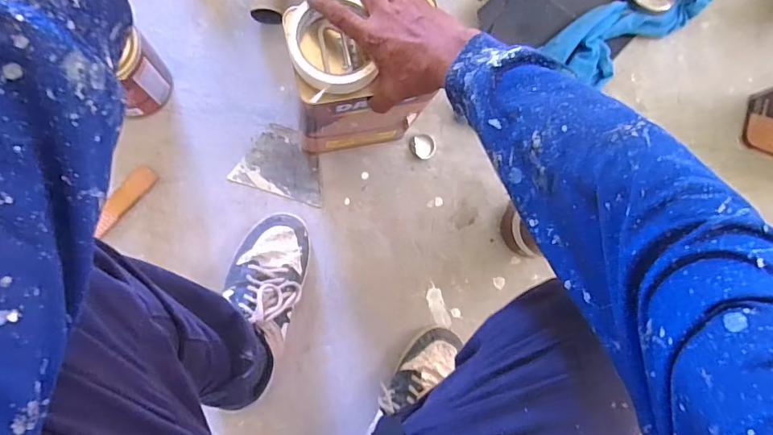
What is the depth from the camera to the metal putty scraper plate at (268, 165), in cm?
73.3
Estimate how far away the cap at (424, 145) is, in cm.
75.9
